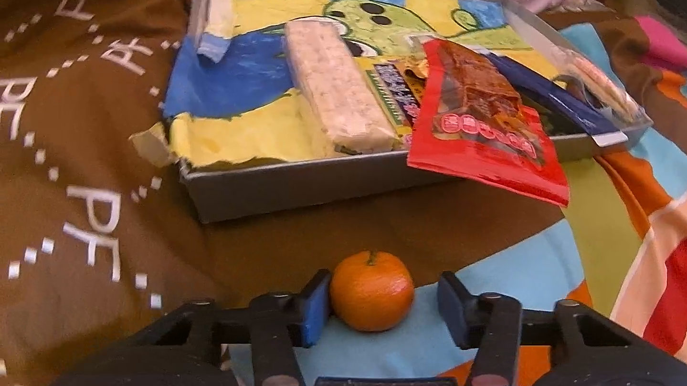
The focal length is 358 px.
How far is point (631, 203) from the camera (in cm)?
22.9
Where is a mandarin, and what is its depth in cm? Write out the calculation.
Location: (371, 292)
Edges: (369, 332), (374, 250)
Apparent size = √((374 − 369)² + (332 − 250)²) = 82 px
Actual size ≈ 3.4 cm
Depth = focal length × actual size ÷ apparent size = 358 × 3.4 ÷ 82 = 14.8 cm
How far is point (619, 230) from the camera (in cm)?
21.4
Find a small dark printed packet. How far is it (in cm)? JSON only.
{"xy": [399, 91], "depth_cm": 21.2}
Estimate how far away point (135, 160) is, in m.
0.118
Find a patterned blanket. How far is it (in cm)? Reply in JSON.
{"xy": [95, 153], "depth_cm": 10.3}
